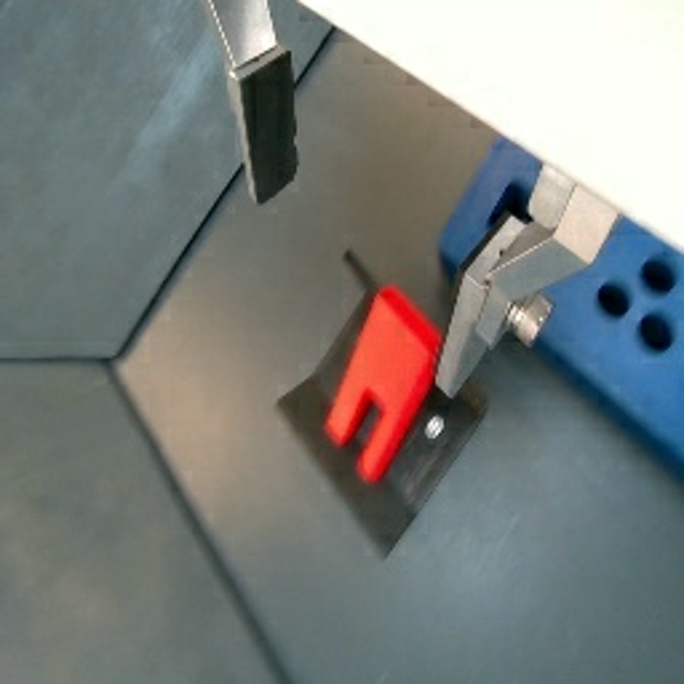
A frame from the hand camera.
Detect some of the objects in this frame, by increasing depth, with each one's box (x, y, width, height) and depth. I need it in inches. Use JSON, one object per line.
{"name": "blue plastic block", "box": [441, 139, 243, 329], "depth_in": 9.9}
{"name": "red plastic part", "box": [326, 286, 115, 198], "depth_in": 10.8}
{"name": "black square plate", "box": [278, 254, 208, 299], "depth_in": 12.5}

